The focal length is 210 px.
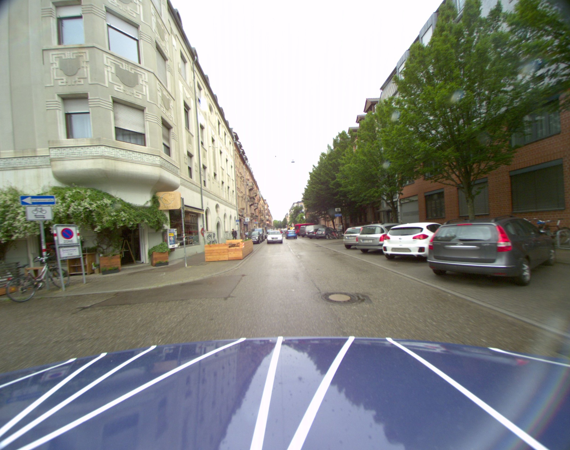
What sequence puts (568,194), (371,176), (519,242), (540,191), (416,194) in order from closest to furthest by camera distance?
(519,242)
(568,194)
(540,191)
(371,176)
(416,194)

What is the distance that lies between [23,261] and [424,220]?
27.2m

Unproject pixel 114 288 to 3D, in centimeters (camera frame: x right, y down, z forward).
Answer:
(-578, 216, 694)

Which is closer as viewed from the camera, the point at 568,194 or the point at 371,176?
the point at 568,194

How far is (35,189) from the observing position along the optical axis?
345 inches

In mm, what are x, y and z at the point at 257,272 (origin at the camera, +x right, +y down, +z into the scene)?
(-1094, 1857, 8102)

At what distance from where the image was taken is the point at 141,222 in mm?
9338

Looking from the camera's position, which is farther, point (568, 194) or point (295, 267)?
point (568, 194)

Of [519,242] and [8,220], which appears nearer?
[519,242]

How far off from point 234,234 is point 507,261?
2255 centimetres

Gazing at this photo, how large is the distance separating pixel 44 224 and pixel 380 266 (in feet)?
43.1

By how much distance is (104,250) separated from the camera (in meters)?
9.03

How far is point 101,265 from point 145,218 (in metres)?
2.52

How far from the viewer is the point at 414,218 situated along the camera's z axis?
22.3 meters

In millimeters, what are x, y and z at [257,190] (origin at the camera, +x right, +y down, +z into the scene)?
(-8903, -11049, 68609)

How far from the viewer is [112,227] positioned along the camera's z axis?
8.33 m

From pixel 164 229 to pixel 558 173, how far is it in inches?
784

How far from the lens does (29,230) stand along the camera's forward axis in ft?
25.1

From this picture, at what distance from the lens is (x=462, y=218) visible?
16484 mm

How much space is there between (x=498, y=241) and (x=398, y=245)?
3597 millimetres

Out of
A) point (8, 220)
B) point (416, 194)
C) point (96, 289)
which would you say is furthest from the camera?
point (416, 194)

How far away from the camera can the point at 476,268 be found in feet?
15.7

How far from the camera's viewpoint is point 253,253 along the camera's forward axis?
15.1 metres
